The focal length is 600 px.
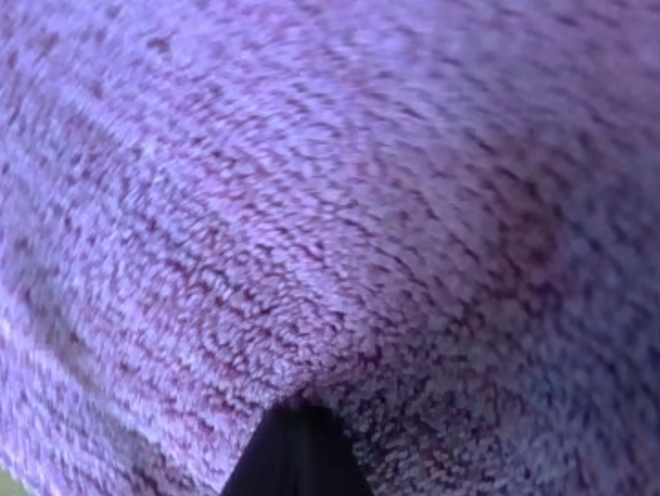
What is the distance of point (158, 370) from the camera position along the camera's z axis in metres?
0.118

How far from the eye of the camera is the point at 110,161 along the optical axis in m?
0.108

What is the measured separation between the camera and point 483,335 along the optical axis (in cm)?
10.7

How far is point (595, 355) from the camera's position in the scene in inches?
4.22

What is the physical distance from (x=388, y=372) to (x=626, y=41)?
0.219 feet

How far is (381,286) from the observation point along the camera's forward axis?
0.106 meters

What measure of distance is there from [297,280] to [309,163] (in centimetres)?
2.1

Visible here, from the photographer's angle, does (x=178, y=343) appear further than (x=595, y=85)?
Yes

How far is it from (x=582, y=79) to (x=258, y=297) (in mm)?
66

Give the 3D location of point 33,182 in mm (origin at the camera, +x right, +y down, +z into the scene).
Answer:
(-58, -13, 113)

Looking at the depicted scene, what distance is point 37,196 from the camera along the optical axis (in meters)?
0.113

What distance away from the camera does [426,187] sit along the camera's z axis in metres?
0.103

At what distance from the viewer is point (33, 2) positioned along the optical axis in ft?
0.335

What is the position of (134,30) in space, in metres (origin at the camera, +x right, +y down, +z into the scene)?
(-0.034, -0.038, 0.101)

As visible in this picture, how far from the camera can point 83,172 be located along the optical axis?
110 mm

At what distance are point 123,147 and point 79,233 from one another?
2.1cm

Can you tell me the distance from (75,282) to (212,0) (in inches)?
2.40

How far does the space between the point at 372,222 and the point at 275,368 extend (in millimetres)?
33

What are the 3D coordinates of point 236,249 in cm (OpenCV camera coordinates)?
(-1.7, 0.0, 10.9)
